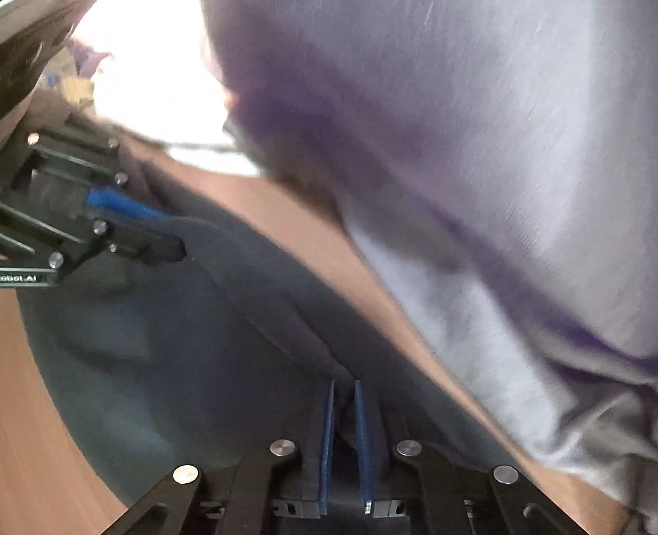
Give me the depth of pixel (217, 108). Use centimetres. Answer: 26.8 cm
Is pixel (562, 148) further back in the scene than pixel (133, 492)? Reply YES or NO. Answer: NO
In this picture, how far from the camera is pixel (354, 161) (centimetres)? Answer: 20.1 cm
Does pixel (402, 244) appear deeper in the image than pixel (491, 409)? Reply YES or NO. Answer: YES
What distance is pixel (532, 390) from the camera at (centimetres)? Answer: 14.1 cm
